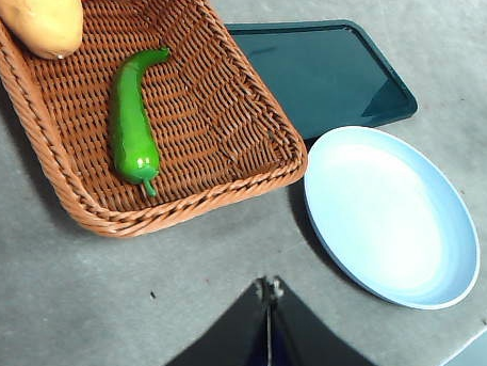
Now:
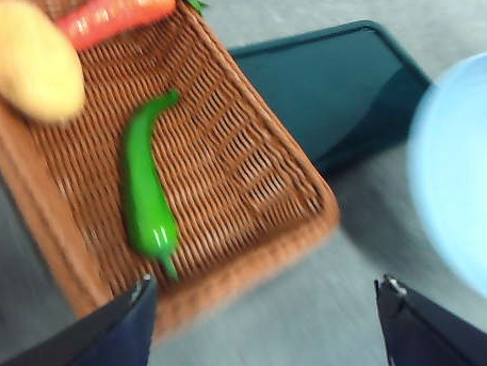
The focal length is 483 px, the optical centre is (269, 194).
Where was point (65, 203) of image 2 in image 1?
[56, 127]
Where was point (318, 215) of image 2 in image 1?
[290, 162]
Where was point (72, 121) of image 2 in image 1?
[68, 61]
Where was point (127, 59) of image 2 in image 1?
[123, 17]
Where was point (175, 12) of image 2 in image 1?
out of view
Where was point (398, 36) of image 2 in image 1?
[374, 39]
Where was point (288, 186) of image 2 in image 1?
[264, 138]
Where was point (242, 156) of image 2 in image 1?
[224, 110]
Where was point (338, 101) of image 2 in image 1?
[316, 84]
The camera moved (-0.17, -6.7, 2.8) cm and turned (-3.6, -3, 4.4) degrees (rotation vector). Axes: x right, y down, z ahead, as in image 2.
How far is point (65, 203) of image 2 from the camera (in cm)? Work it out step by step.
Match in image 1: (56, 127)
Lens distortion: small
Without the rotation = (56, 127) rotated by (3.6, 3, -4.4) degrees = (78, 113)
Parallax in y = 113 - 203 = -90 px
Pixels from centre = 113 - 194 = -81 px
Depth = (focal length × move down - pixels from centre × move ahead) / parallax = (483 × (-6.7) - (-81) × 2.8) / (-90) = (-3236.1 - (-226.8)) / (-90) = -3009.3 / (-90) = 33.4 cm
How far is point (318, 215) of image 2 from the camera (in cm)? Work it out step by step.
Match in image 1: (290, 162)
Lens distortion: small
Without the rotation = (290, 162) rotated by (3.6, 3, -4.4) degrees = (312, 129)
Parallax in y = 129 - 215 = -86 px
Pixels from centre = 129 - 194 = -65 px
Depth = (focal length × move down - pixels from centre × move ahead) / parallax = (483 × (-6.7) - (-65) × 2.8) / (-86) = (-3236.1 - (-182)) / (-86) = -3054.1 / (-86) = 35.5 cm
